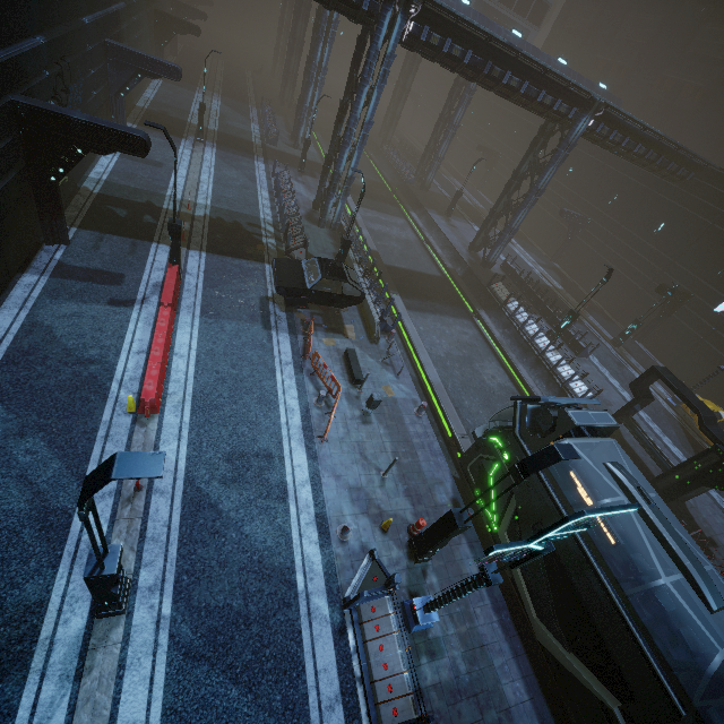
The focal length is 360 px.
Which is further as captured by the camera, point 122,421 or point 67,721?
point 122,421

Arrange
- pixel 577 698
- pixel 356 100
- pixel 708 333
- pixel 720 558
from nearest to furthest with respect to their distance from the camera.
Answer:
1. pixel 577 698
2. pixel 720 558
3. pixel 356 100
4. pixel 708 333

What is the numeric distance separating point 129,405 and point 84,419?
3.64ft

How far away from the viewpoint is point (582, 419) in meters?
10.0

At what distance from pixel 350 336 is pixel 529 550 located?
39.1 ft

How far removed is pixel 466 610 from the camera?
10102 millimetres

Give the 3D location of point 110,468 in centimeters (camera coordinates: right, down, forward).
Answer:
(-293, 124, 421)

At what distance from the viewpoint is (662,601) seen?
8.82m

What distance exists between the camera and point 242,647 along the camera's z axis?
25.8 ft

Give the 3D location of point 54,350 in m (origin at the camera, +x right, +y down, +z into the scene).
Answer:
(-9.47, -0.37, 11.16)

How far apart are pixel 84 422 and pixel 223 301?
7.15 metres

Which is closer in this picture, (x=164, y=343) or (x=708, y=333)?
(x=164, y=343)

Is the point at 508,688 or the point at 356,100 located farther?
the point at 356,100

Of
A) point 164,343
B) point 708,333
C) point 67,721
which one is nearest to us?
point 67,721

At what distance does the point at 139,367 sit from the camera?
11820mm

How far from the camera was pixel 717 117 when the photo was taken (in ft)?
128

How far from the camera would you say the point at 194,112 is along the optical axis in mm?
30781

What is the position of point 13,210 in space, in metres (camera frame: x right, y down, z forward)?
(-11.63, -5.03, 12.06)

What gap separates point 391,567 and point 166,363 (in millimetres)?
9534

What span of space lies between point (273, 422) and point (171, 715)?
707 centimetres

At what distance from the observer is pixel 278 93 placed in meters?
44.6

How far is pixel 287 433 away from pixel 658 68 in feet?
209

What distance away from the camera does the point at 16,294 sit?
12.1 m
